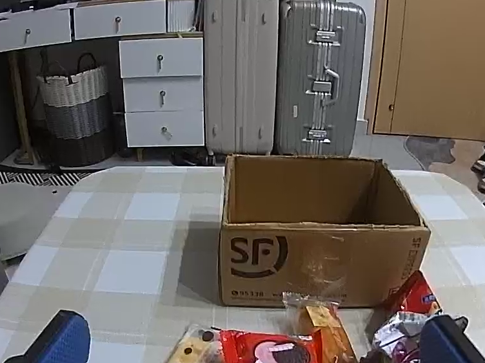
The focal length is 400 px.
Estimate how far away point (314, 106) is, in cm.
180.7
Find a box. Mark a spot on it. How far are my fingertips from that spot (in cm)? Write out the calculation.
Where the fingertips would meet: pixel (256, 308), depth ≈ 13.1 cm
Box: pixel (335, 228), depth ≈ 37.0 cm
Forward = object depth - fingertip depth = 37.0 - 13.1 = 23.9 cm
Right of the fingertips ≈ 7.3 cm
Down from the fingertips ≈ -1.3 cm
Total distance = √(forward² + right² + down²) = √(23.9² + 7.3² + (-1.3)²) = 25.0 cm
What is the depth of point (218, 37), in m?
1.594
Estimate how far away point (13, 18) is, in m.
1.443
